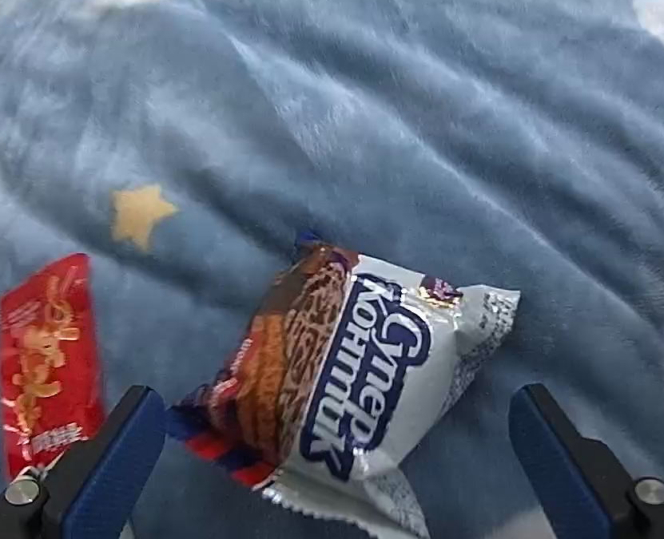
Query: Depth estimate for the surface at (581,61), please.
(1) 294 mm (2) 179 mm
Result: (2) 179 mm
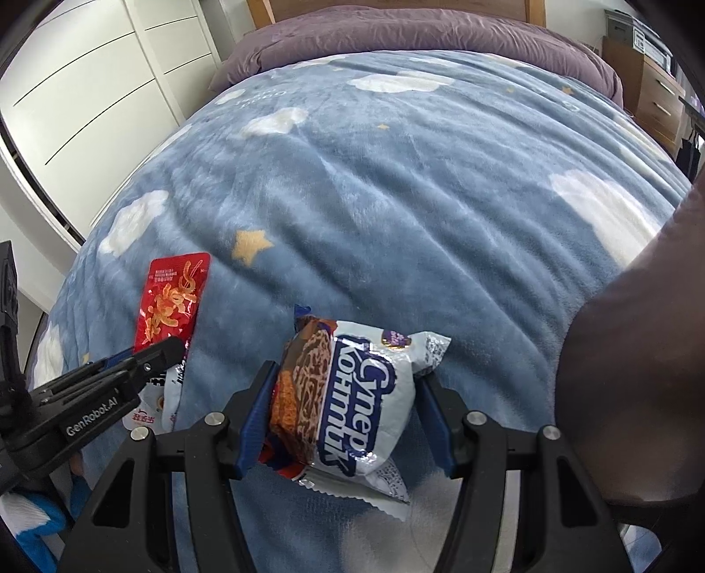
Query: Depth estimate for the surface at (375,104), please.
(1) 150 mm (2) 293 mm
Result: (2) 293 mm
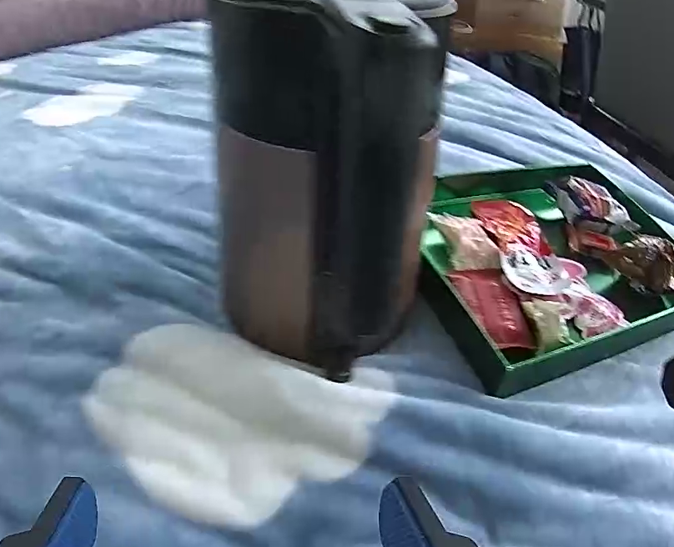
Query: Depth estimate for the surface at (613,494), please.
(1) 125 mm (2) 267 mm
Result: (2) 267 mm
